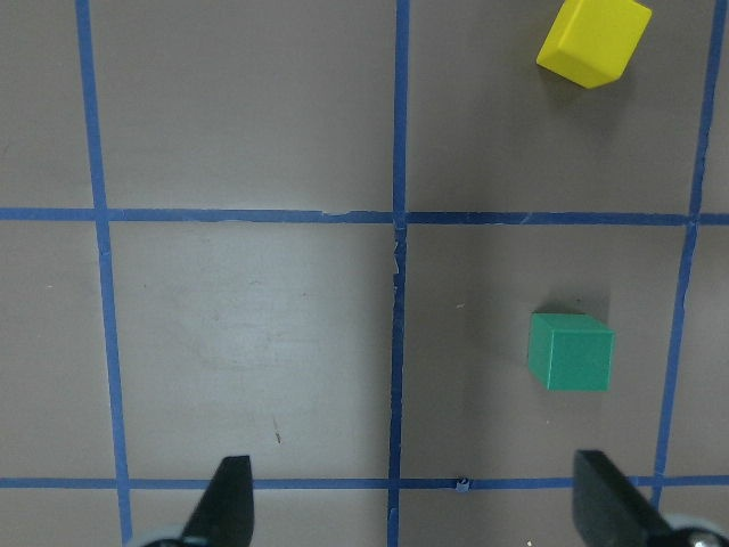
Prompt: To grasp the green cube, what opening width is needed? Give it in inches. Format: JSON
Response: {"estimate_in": 2.5}

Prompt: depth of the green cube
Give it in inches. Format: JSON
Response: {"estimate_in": 15.8}

